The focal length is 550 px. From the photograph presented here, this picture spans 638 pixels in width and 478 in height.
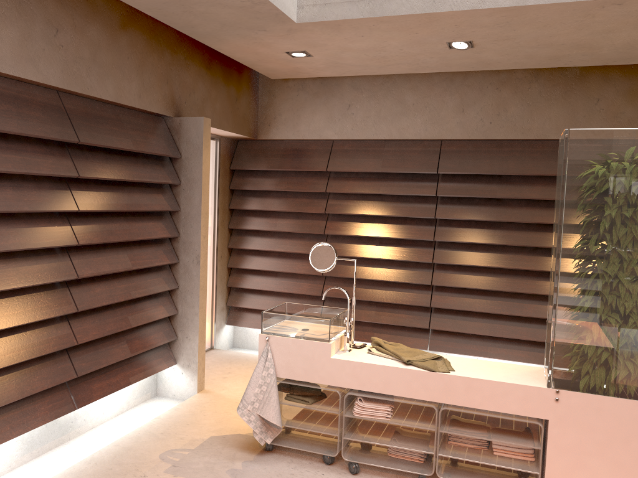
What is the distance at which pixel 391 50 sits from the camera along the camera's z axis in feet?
12.5

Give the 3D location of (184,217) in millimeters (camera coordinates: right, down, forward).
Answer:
(-971, -155, 3994)

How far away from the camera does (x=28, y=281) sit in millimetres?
2799

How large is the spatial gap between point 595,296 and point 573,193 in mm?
478

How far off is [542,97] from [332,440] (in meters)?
3.10

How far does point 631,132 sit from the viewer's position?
2.41m

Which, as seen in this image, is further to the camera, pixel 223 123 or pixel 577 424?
pixel 223 123

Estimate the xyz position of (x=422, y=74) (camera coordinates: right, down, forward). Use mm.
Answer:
(882, -1396, 4698)

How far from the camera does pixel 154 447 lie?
124 inches

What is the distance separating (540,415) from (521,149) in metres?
2.53

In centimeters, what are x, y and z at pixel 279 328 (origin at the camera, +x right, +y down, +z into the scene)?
(-22, 50, 305)

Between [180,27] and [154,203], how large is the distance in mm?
1156

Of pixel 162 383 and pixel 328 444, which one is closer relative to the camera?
pixel 328 444

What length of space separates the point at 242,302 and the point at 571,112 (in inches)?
131

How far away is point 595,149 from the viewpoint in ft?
8.07

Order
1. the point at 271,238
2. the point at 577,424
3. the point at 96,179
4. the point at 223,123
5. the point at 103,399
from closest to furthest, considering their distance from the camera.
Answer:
the point at 577,424 → the point at 96,179 → the point at 103,399 → the point at 223,123 → the point at 271,238

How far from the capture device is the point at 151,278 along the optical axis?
3807 mm

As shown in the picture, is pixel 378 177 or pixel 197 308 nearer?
pixel 197 308

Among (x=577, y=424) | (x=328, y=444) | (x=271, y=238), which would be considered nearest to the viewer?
(x=577, y=424)

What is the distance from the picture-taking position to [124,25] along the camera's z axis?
3.45 m

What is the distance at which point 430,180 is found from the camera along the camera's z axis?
4.71 m

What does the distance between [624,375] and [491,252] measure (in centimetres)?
216

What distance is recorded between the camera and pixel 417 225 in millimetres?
4763
